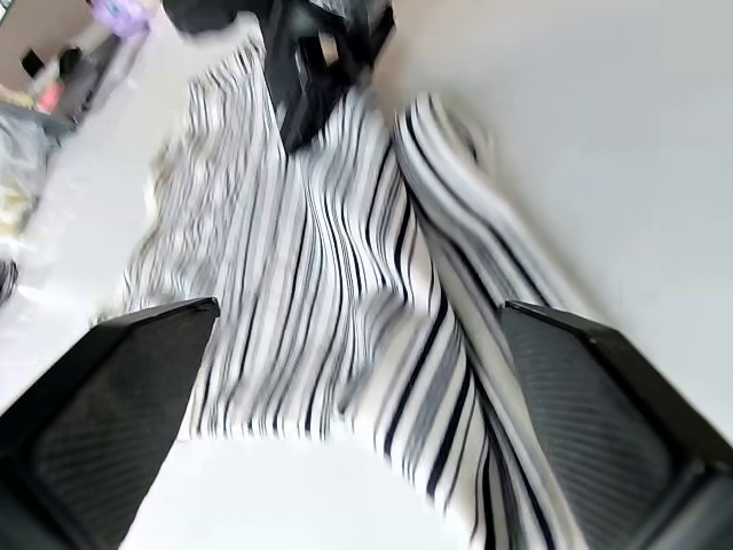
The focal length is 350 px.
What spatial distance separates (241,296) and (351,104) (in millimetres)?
140

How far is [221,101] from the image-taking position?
34.4 cm

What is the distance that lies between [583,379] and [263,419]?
0.555 feet

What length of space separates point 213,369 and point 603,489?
0.705ft

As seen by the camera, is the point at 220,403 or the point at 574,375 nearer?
the point at 574,375

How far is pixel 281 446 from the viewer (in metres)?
0.182

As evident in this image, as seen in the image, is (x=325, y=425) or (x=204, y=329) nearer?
(x=204, y=329)

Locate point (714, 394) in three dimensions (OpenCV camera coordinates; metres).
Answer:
(0.110, 0.032, 0.109)

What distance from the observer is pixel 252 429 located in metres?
0.194

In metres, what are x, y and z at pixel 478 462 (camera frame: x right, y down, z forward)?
(0.039, 0.060, 0.124)

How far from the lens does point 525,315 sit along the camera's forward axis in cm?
8.4

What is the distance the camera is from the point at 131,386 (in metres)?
0.064

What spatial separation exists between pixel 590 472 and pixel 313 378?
0.459 feet

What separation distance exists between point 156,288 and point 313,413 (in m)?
0.202

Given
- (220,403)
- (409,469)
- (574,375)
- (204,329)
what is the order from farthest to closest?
(220,403)
(409,469)
(204,329)
(574,375)

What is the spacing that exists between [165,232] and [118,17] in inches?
23.13

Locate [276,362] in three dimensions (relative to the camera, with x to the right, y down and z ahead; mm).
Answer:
(-53, 40, 200)

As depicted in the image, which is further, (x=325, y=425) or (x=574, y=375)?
(x=325, y=425)

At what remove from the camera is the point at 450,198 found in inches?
6.68

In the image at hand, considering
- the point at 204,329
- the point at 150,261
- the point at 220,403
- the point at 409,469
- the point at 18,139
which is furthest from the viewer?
the point at 18,139

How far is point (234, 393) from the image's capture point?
0.684ft

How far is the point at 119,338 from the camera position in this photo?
6.3 cm

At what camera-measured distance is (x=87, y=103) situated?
61.2 centimetres
